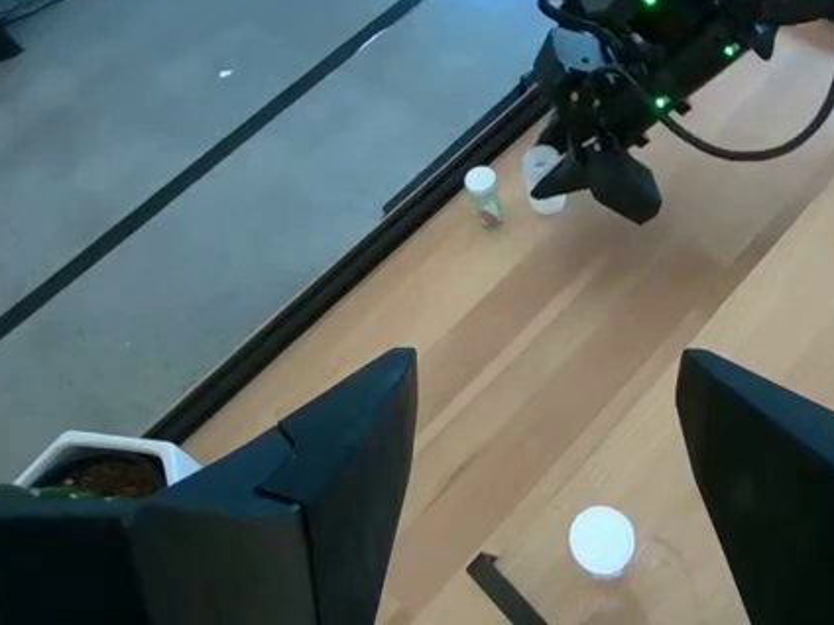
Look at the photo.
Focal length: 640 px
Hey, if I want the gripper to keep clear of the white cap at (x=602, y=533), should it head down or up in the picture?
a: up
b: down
a
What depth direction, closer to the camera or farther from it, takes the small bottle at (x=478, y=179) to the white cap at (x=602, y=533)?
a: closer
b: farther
a
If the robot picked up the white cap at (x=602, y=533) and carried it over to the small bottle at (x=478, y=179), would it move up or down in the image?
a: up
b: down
a
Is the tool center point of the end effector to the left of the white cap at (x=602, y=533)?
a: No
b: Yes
b
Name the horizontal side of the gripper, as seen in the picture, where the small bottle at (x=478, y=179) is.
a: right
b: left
b
